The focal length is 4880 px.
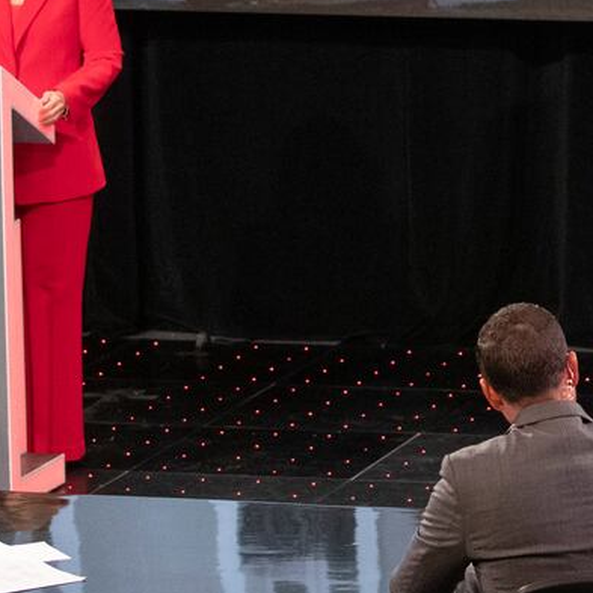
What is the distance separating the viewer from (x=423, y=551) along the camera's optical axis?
6.76 metres

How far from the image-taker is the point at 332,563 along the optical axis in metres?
7.70

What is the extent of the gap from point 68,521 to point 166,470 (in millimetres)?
4107

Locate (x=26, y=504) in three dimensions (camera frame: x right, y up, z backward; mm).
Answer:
(-472, -364, -8573)

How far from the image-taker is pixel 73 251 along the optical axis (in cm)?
1128

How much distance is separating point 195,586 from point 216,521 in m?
0.80

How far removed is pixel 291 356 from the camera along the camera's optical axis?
15290mm

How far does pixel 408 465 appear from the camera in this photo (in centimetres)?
1234

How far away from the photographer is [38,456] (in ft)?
37.1

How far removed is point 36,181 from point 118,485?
4.08 feet

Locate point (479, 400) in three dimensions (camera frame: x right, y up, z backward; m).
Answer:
(0.52, -0.30, -13.91)

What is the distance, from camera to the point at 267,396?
14142mm

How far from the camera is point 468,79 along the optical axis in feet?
50.7

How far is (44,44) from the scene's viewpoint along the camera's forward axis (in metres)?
11.0

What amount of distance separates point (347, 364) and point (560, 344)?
8310mm

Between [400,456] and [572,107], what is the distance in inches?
113

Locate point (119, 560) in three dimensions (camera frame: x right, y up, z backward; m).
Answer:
(-0.28, -0.42, -7.78)

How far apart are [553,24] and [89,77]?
4429mm
